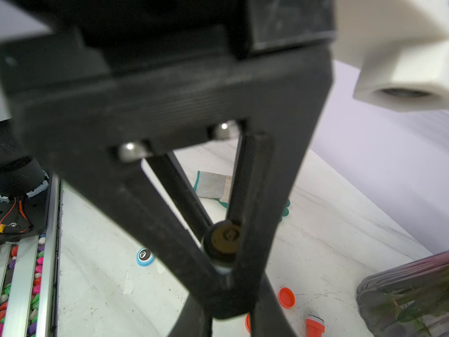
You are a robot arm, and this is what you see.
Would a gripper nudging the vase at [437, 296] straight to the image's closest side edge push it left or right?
Right
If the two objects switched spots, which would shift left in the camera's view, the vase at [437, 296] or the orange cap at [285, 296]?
The vase
